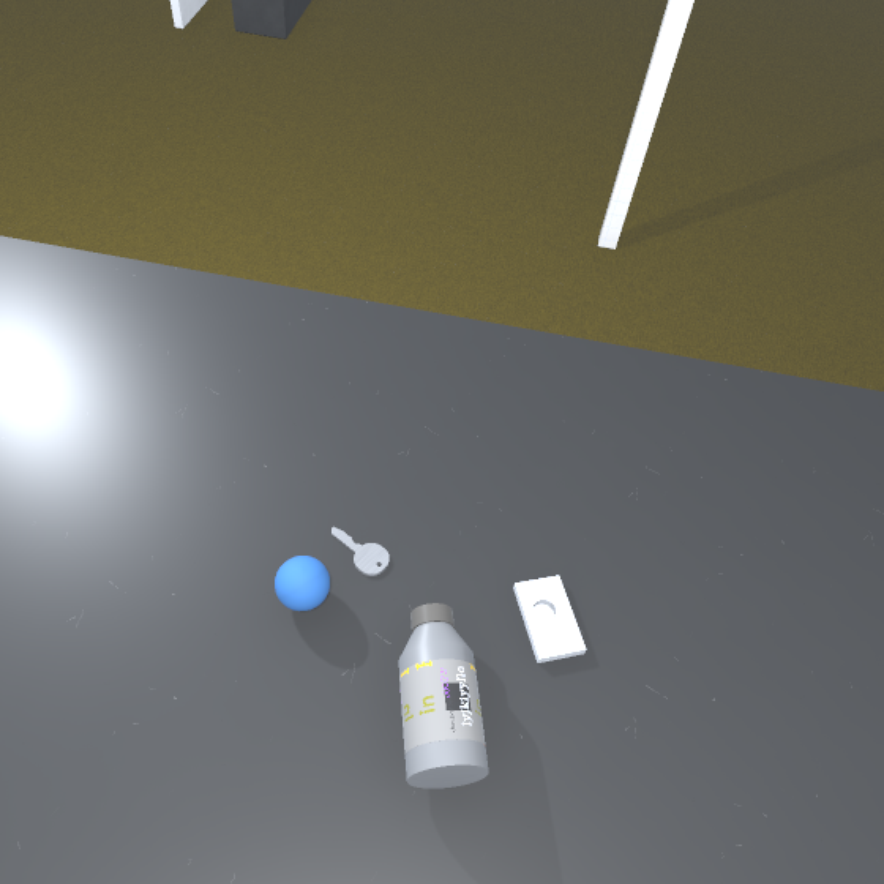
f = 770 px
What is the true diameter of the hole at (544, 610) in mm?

18mm

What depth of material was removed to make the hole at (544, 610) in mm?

7mm

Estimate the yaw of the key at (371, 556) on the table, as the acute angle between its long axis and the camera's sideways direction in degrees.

39°

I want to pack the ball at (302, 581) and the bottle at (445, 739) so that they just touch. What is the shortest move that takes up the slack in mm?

62mm

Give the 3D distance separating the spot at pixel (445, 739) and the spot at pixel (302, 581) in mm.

148mm

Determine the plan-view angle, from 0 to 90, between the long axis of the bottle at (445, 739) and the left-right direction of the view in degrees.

84°

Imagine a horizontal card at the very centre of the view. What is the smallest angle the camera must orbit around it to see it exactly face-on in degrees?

38°

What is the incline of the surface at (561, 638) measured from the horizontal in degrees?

0°

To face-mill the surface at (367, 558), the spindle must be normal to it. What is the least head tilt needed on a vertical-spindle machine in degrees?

0°

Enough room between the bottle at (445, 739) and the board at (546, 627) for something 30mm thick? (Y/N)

Y

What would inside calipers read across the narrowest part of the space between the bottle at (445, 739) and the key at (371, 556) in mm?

53mm

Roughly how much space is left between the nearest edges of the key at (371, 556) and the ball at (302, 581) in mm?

28mm

